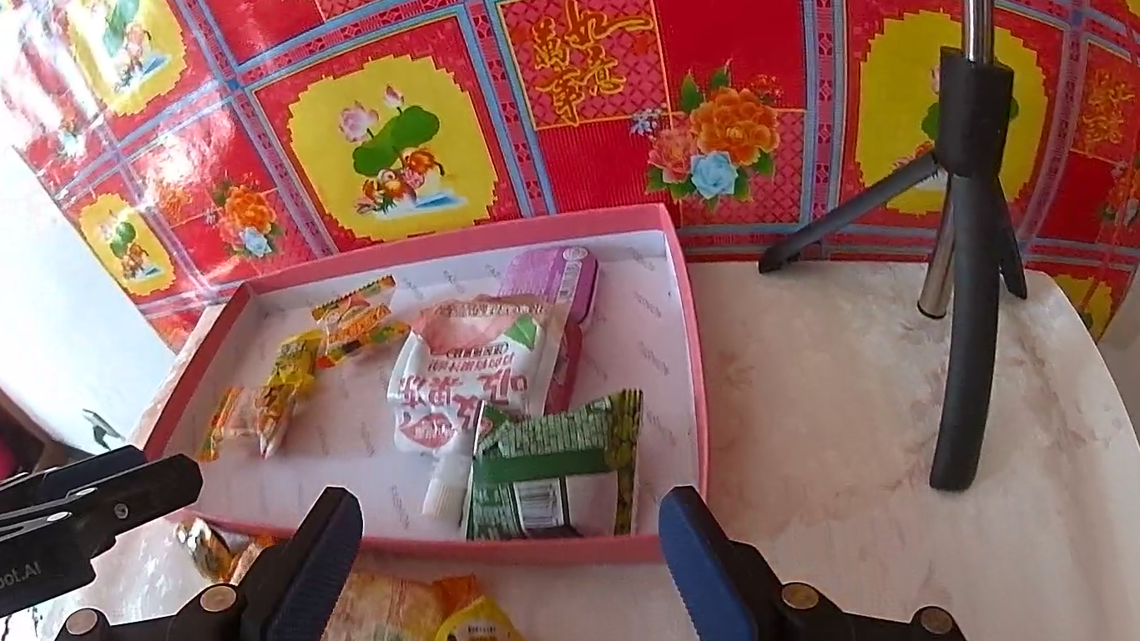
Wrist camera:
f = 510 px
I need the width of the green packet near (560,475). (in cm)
~5.4 cm
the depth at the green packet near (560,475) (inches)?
~6.1 in
